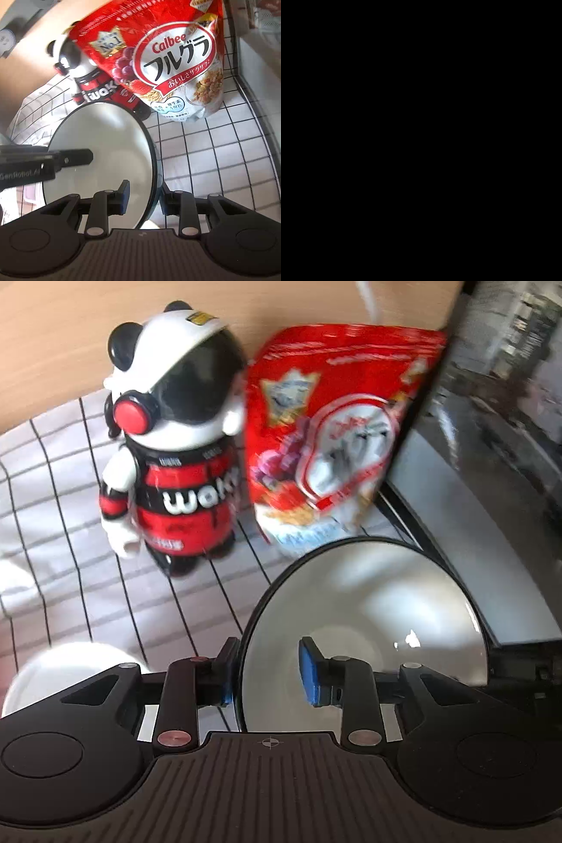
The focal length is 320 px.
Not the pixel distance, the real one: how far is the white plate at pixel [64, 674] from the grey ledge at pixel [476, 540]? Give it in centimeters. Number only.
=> 39.9
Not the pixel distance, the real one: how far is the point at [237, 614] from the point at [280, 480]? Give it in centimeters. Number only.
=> 14.1
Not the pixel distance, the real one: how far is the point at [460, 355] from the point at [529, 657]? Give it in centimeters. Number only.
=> 29.0
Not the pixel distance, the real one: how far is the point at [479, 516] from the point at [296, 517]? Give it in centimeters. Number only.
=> 19.2
